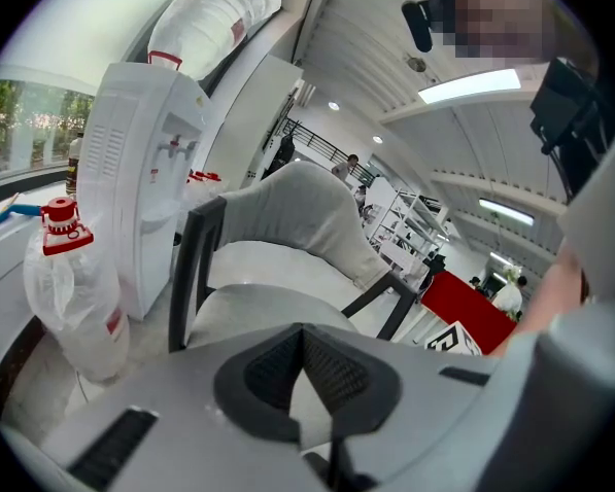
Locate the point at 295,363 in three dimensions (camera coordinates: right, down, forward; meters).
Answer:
(-0.008, 0.083, 0.093)

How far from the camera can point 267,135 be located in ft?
4.725

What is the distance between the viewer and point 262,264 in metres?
1.394

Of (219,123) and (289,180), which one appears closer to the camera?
(289,180)

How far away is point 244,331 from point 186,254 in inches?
7.09

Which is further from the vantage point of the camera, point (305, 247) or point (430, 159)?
point (430, 159)

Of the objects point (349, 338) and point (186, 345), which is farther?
point (186, 345)

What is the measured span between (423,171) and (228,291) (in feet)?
14.876

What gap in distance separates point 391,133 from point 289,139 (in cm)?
210.8

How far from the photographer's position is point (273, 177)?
1.275 feet

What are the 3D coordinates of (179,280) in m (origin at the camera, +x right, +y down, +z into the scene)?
(-0.147, 0.039, 0.146)

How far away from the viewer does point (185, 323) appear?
17.0cm

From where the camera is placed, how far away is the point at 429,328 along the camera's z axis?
1.444 metres

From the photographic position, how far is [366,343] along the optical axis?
77 millimetres

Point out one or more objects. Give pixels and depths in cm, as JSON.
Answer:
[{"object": "seat", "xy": [254, 304], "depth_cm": 32.9}]

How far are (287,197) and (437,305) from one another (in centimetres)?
134.7

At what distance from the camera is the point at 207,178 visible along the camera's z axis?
3.506 ft

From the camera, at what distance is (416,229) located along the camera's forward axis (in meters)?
3.383
